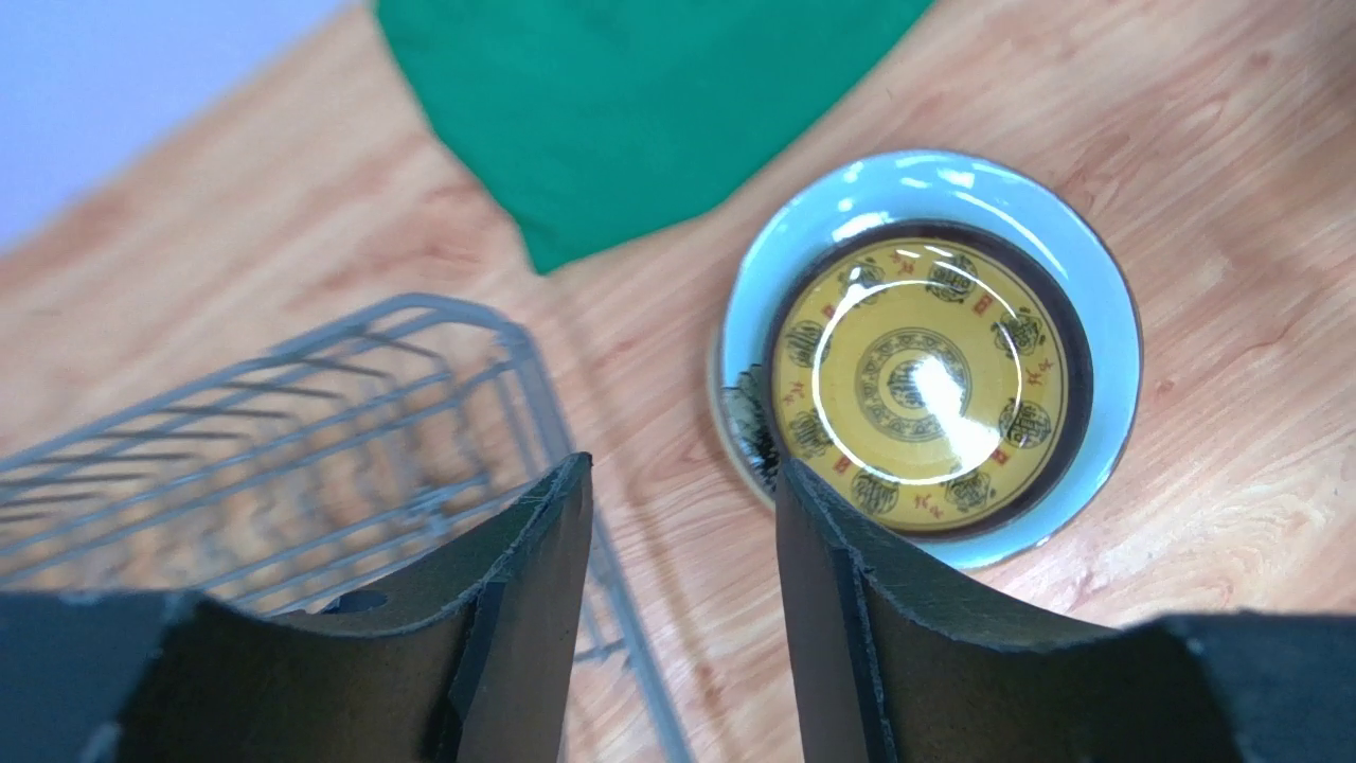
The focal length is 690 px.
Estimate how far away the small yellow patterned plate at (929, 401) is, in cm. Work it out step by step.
Actual span ≈ 14.9 cm
Edges: (805, 277), (1062, 473)
Apparent span = sqrt((1062 - 805)^2 + (473 - 277)^2) = 323 px
Depth = focal length * actual span / apparent span = 690 * 14.9 / 323 = 31.8 cm
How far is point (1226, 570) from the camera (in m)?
0.341
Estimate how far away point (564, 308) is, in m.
0.373
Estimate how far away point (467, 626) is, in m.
0.065
